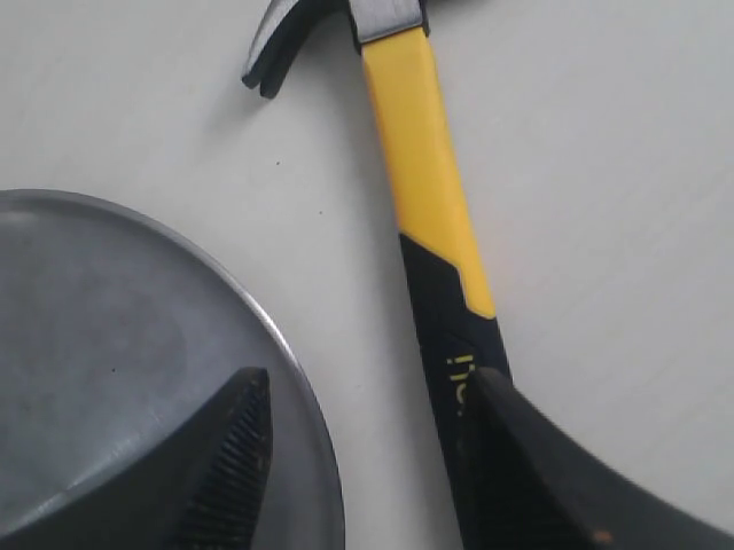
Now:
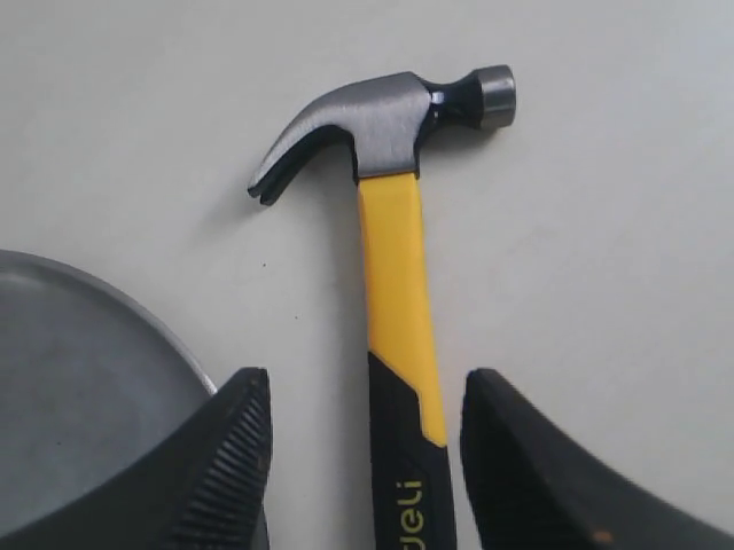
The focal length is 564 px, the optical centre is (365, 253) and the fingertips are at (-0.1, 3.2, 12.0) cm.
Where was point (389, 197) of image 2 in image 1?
[397, 60]
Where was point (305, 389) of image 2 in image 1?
[341, 284]
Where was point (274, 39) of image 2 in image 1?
out of view
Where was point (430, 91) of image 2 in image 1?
out of view
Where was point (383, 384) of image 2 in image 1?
[419, 264]
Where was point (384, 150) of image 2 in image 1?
[384, 6]
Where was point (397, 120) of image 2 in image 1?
out of view
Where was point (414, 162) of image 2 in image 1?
[420, 14]
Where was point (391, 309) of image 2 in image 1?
[416, 185]
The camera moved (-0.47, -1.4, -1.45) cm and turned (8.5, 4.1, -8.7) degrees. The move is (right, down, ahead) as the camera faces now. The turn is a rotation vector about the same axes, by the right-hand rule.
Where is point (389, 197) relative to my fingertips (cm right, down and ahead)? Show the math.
Match in image 1: (397, 60)
Lens distortion: small
Corrected for the turn = (397, 60) rotated by (-8.5, -4.1, 8.7) degrees = (378, 153)
Parallax in y = 153 - 197 = -44 px
Pixels from centre = 153 - 253 = -100 px
Depth = (focal length * move down - pixels from centre * move ahead) / parallax = (564 * (-1.4) - (-100) * (-1.45)) / (-44) = (-789.6 - 145) / (-44) = -934.6 / (-44) = 21.2 cm
Right of the camera = (x - centre x) * depth / focal length = (389 - 365) * 21.2 / 564 = 0.9 cm
Down from the camera = (y - centre y) * depth / focal length = (197 - 253) * 21.2 / 564 = -2.1 cm
Offset = (right, down, depth) - fingertips = (0.9, -2.1, 21.2) - (-0.1, 3.2, 12.0) = (1.0, -5.3, 9.2) cm
Would the fingertips close on that exact spot? no
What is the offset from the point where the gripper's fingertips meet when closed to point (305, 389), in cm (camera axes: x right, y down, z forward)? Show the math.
Match in image 1: (341, 284)
Lens distortion: small
Corrected for the turn = (341, 284) rotated by (-8.5, -4.1, 8.7) degrees = (289, 362)
Parallax in y = 362 - 389 = -27 px
Pixels from centre = 362 - 253 = 109 px
Depth = (focal length * move down - pixels from centre * move ahead) / parallax = (564 * (-1.4) - 109 * (-1.45)) / (-27) = (-789.6 - (-158.05)) / (-27) = -631.55 / (-27) = 23.4 cm
Right of the camera = (x - centre x) * depth / focal length = (305 - 365) * 23.4 / 564 = -2.5 cm
Down from the camera = (y - centre y) * depth / focal length = (389 - 253) * 23.4 / 564 = 5.6 cm
Offset = (right, down, depth) - fingertips = (-2.5, 5.6, 23.4) - (-0.1, 3.2, 12.0) = (-2.4, 2.4, 11.4) cm
Would the fingertips close on that exact spot? no
